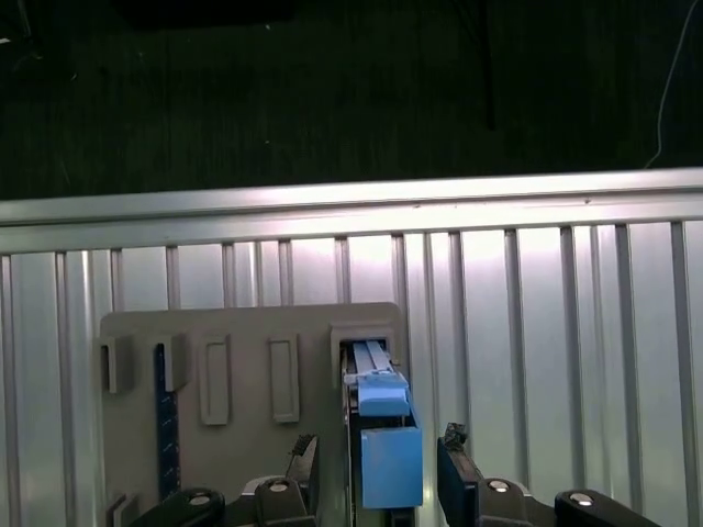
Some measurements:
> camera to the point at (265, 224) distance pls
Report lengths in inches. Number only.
11.9
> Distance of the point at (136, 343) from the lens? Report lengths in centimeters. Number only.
28.9
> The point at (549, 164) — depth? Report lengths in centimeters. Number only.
110.8
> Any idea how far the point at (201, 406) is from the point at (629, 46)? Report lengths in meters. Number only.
1.360
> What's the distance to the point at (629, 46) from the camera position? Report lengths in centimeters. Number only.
112.7
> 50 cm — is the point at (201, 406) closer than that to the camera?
yes
